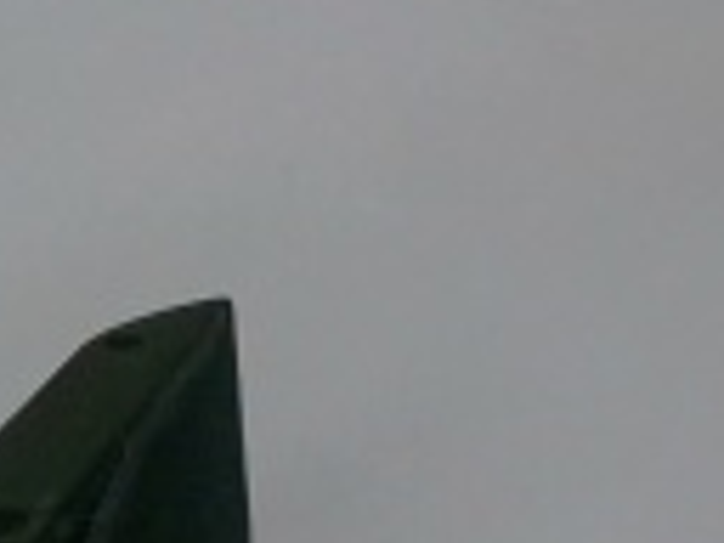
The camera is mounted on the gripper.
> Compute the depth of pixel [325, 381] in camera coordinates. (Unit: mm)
283 mm, roughly.
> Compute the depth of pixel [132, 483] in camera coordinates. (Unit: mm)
77 mm, roughly.
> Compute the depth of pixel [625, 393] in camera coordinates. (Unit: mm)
289 mm, roughly.
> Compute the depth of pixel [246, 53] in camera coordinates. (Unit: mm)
355 mm, roughly.
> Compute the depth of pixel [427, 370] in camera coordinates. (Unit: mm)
288 mm, roughly.
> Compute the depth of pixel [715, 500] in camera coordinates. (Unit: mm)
271 mm, roughly.
